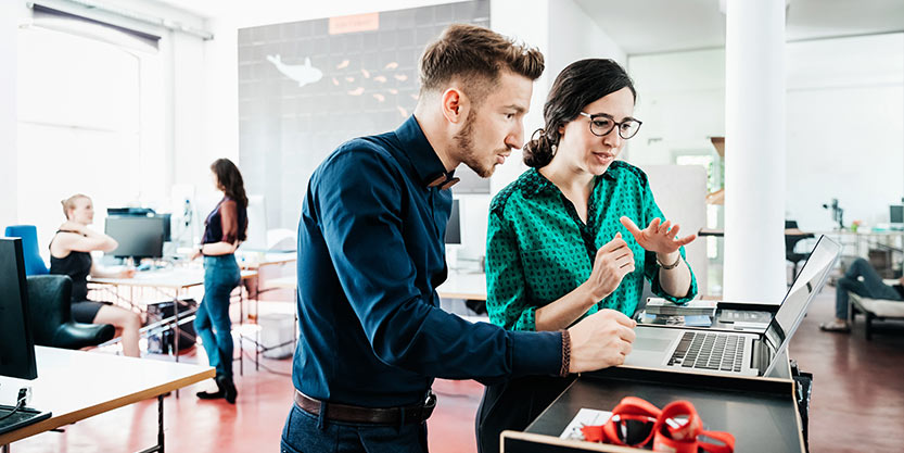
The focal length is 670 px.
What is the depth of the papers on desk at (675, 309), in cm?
177.9
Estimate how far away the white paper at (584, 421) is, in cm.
93.6
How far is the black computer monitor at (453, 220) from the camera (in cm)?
504.7
